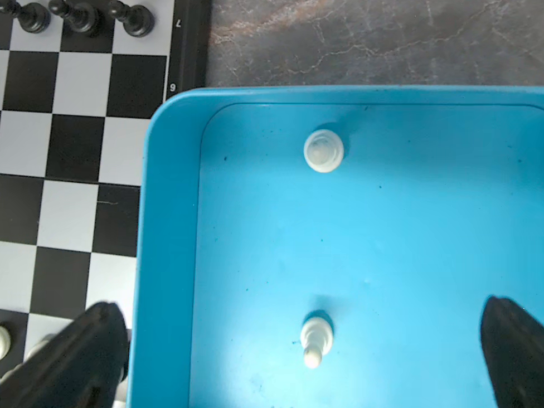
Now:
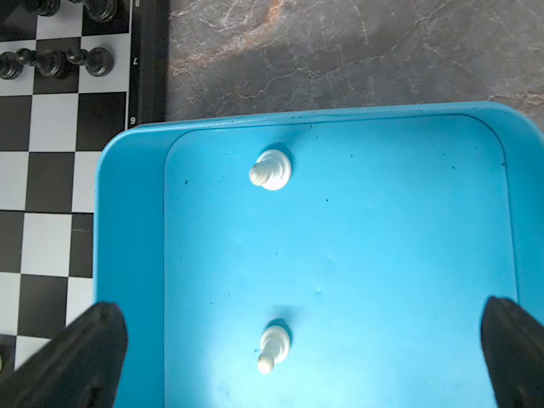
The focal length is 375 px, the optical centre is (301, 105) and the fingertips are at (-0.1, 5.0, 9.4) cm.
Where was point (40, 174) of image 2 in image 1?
[65, 139]
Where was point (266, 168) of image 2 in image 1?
[316, 149]
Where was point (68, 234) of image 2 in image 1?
[93, 206]
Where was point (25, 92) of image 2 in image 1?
[51, 49]
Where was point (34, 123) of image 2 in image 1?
[60, 83]
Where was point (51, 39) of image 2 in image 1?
out of view
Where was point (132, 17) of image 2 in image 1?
out of view
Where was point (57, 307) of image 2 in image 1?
[77, 285]
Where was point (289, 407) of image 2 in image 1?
[328, 405]
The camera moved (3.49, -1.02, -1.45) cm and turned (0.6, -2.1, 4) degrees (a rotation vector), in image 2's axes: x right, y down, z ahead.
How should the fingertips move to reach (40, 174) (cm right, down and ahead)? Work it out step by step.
Match in image 1: (65, 139)
Lens distortion: small
Without the rotation = (65, 139) rotated by (-0.6, 2.1, -4) degrees = (86, 158)
Parallax in x = 86 - 40 = 46 px
Pixels from centre = 86 - 301 = -215 px
Depth = (focal length * move right - pixels from centre * move ahead) / parallax = (375 * 3.49 - (-215) * (-1.45)) / 46 = (1308.75 - 311.75) / 46 = 997 / 46 = 21.7 cm
Right of the camera: about -15.0 cm
Down from the camera: about 3.7 cm
From the fingertips = (right, down, depth) - fingertips = (-15.0, 3.7, 21.7) - (-0.1, 5.0, 9.4) = (-14.9, -1.3, 12.3) cm
If I closed now, would that point be between the fingertips? no
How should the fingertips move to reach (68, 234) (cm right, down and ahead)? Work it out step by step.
Match in image 1: (93, 206)
Lens distortion: small
Without the rotation = (93, 206) rotated by (-0.6, 2.1, -4) degrees = (118, 222)
Parallax in x = 118 - 68 = 50 px
Pixels from centre = 118 - 301 = -183 px
Depth = (focal length * move right - pixels from centre * move ahead) / parallax = (375 * 3.49 - (-183) * (-1.45)) / 50 = (1308.75 - 265.35) / 50 = 1043.4 / 50 = 20.9 cm
Right of the camera: about -13.0 cm
Down from the camera: about 6.7 cm
From the fingertips = (right, down, depth) - fingertips = (-13.0, 6.7, 20.9) - (-0.1, 5.0, 9.4) = (-12.9, 1.7, 11.5) cm
If I closed now, would that point be between the fingertips? no
